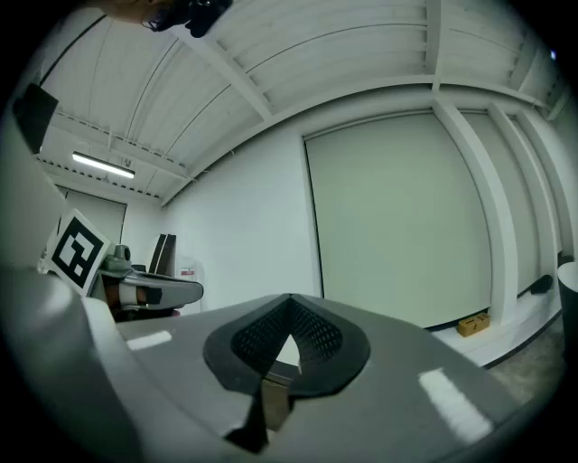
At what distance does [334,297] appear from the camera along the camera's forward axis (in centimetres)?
105.6

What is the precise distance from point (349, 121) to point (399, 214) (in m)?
1.073

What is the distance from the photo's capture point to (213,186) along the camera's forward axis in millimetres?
1724

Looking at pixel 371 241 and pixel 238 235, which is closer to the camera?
pixel 371 241

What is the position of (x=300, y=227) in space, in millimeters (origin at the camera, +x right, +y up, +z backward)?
(46, 11, -1056)

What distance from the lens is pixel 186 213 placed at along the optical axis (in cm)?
201.5

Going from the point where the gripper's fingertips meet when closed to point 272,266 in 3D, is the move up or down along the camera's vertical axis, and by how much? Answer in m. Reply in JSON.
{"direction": "down", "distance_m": 0.262}

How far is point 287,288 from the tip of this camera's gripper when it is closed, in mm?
1002

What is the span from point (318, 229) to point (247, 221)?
2.264 feet

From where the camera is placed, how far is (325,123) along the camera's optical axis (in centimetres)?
119.2

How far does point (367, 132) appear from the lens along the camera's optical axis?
1083mm

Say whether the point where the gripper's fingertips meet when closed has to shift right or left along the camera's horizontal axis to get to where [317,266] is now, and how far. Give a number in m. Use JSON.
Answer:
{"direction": "right", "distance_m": 0.199}

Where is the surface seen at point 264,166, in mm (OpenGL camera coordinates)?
(-320, 654, -1340)

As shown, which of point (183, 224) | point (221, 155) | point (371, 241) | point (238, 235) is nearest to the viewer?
point (371, 241)

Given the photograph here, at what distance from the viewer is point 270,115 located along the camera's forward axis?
1.153m

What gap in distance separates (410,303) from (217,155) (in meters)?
2.672

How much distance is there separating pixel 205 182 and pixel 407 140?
264.6 centimetres

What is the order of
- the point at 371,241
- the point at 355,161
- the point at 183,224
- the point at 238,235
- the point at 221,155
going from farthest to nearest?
1. the point at 183,224
2. the point at 221,155
3. the point at 238,235
4. the point at 355,161
5. the point at 371,241

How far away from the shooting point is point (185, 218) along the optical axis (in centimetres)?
200.6

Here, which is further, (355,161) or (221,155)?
(221,155)

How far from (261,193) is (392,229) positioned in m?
1.202

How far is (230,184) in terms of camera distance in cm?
153.8

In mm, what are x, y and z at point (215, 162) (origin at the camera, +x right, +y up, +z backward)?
(-1253, 1053, -1846)

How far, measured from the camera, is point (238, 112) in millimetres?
1199

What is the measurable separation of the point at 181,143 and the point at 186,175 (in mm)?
617

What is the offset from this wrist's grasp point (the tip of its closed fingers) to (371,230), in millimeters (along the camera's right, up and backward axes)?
(622, 42, -892)

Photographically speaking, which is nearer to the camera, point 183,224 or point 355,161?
point 355,161
